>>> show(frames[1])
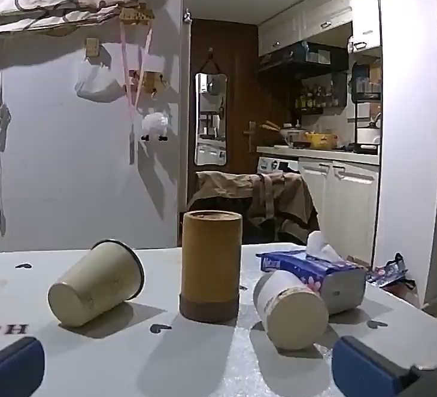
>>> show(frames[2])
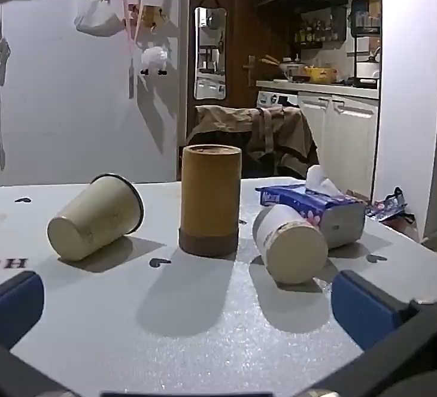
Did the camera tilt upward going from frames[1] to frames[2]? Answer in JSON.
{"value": "no"}
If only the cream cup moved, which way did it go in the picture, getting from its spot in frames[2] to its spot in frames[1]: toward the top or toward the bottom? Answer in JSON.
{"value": "toward the bottom"}
